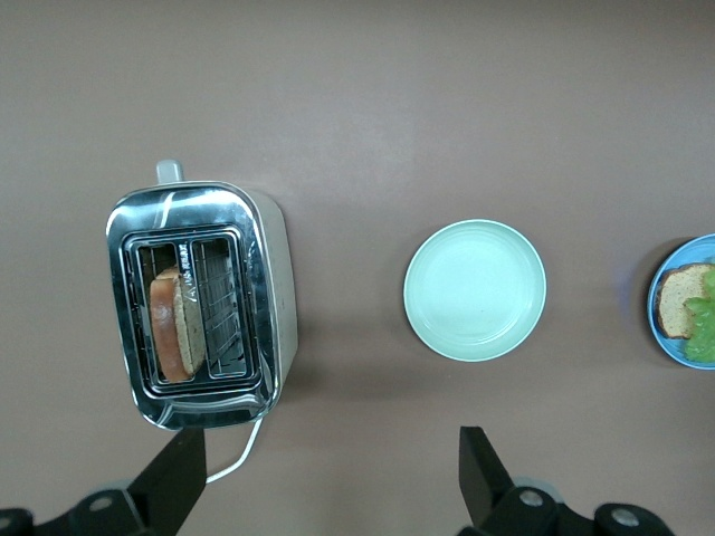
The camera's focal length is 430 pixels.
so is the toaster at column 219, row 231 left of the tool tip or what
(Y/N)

Y

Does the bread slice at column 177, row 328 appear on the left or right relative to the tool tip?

left

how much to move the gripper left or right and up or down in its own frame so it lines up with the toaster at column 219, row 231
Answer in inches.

4.9 inches left; 3.1 inches up

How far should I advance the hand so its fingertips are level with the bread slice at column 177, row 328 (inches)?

8.9 inches

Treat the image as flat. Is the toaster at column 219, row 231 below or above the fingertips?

above

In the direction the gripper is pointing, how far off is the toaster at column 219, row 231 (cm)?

25.7 centimeters

